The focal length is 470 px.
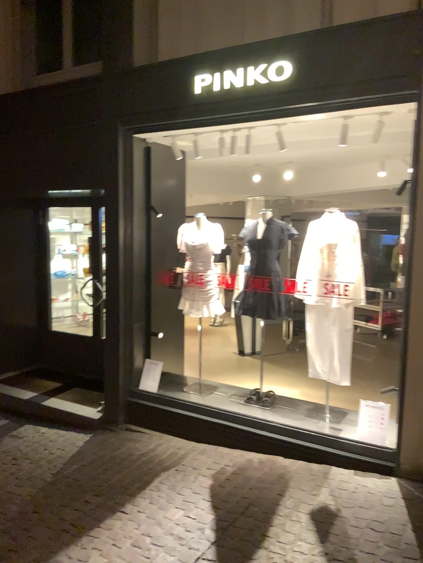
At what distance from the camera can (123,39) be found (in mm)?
4238

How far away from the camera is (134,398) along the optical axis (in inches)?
177

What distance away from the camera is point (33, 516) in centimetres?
303

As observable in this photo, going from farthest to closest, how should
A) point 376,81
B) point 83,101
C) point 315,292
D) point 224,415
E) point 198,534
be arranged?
point 83,101, point 224,415, point 315,292, point 376,81, point 198,534

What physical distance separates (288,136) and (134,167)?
1.44 m

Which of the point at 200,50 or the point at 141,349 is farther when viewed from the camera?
the point at 141,349

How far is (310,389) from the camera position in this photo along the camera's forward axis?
181 inches

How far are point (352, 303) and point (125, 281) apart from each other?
2.06m

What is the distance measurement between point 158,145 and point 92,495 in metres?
3.18

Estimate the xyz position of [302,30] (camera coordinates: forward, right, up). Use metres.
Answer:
(3.69, 0.72, 1.92)

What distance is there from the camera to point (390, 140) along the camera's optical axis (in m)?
3.97

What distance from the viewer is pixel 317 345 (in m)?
3.95

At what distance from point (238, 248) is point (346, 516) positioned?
2253 mm

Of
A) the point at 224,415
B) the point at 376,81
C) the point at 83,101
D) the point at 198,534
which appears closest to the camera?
the point at 198,534

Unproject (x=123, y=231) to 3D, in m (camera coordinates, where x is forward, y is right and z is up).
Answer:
(4.40, -0.82, 0.42)

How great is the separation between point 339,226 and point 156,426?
2.45m

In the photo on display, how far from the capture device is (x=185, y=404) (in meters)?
4.28

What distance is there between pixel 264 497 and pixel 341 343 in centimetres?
141

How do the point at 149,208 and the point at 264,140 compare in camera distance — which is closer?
the point at 264,140

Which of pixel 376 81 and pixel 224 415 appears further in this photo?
pixel 224 415

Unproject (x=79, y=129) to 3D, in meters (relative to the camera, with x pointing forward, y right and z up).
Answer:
(4.66, -1.30, 1.44)

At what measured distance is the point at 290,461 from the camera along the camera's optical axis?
140 inches

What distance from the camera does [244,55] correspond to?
11.9 ft
